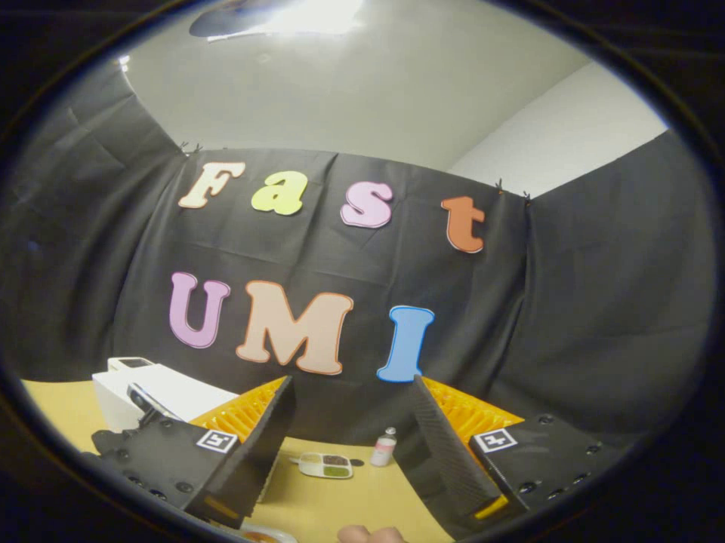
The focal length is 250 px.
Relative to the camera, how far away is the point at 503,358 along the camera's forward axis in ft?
2.521

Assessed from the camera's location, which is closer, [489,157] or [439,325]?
[439,325]

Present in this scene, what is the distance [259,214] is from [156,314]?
57.7 cm

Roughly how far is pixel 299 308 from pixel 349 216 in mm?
405

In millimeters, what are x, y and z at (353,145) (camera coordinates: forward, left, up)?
(1876, 77, 1259)

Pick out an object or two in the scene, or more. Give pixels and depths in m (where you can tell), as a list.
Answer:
- white food tray [325, 465]
- bottle [385, 447]: 0.557 m
- microwave oven [163, 392]

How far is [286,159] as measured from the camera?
89.3 centimetres

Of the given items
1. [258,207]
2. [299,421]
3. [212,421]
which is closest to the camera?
[212,421]

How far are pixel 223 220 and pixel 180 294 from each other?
13.74 inches

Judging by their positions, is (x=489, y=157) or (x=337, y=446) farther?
(x=489, y=157)

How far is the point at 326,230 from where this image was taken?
2.759ft

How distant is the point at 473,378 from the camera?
771 millimetres

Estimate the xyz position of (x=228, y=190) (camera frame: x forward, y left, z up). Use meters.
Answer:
(0.812, 0.532, 0.372)

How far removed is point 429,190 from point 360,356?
0.773 meters

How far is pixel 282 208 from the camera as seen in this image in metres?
0.835

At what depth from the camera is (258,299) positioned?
732 mm

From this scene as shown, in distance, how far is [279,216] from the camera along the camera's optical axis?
822 millimetres

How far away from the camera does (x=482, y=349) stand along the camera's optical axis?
0.792m
